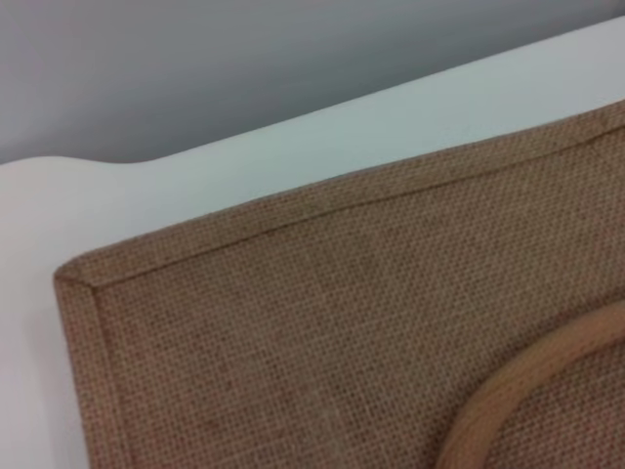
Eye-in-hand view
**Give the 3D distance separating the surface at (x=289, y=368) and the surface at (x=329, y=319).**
roughly 23 millimetres

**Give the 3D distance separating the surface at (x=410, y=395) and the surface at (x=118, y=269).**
roughly 116 millimetres

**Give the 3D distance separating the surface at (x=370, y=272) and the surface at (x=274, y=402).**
roughly 59 millimetres

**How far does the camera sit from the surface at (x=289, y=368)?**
roughly 210 millimetres

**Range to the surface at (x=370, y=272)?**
roughly 225 millimetres

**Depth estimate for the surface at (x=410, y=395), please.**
roughly 206 millimetres

